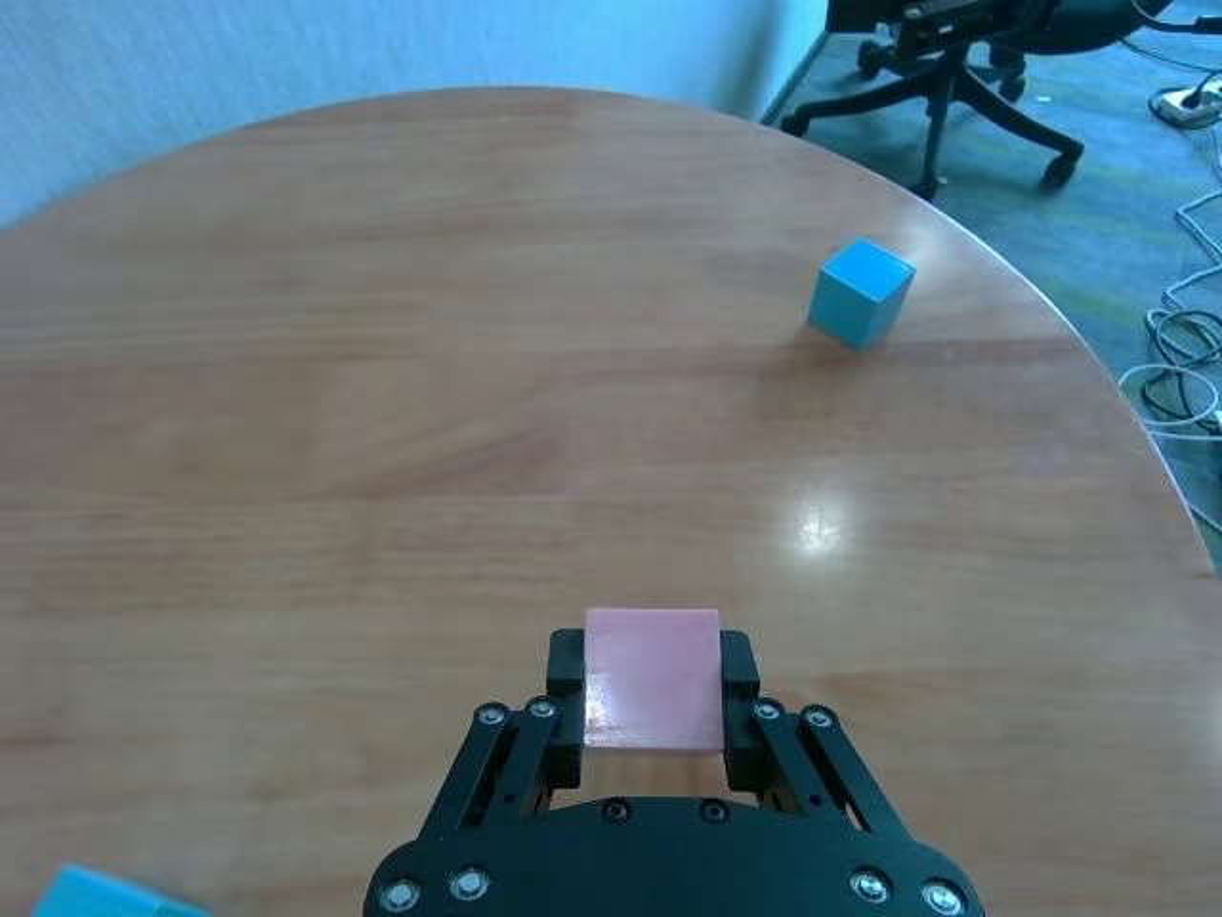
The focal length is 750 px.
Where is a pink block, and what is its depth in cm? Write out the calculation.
Position in the image: (652, 658)
Edge pixels: (653, 610), (653, 747)
Size in the image = 747 − 610 = 137 px
Actual size ≈ 3.0 cm
Depth = focal length × actual size / size in the image = 750 × 3.0 / 137 = 16.4 cm
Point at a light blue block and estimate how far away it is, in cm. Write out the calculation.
Position in the image: (863, 281)
Edge pixels: (835, 335), (883, 251)
Size in the image = √((883 − 835)² + (335 − 251)²) = 97 px
Actual size ≈ 4.1 cm
Depth = focal length × actual size / size in the image = 750 × 4.1 / 97 = 31.7 cm
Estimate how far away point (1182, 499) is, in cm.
28.6
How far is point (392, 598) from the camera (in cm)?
27.0
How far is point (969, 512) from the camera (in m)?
0.285
